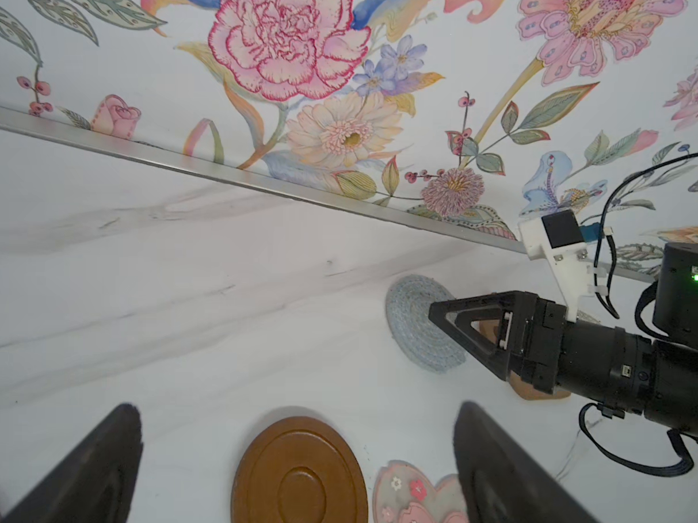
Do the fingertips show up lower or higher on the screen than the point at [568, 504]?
higher
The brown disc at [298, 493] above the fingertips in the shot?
no
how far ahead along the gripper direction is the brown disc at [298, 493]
~116 millimeters
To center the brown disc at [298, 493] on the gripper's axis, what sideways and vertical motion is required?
3 millimeters right, 235 millimeters down
